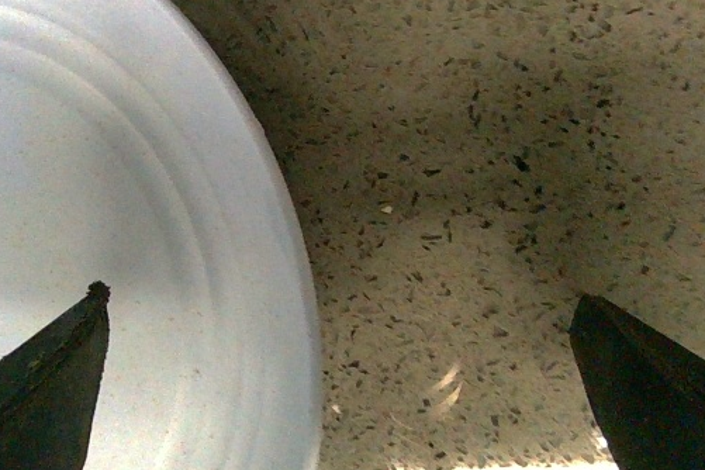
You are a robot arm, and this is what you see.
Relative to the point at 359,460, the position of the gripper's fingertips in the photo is higher.
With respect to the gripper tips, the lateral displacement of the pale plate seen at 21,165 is 3 inches to the left.
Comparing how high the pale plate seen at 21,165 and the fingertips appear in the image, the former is higher.
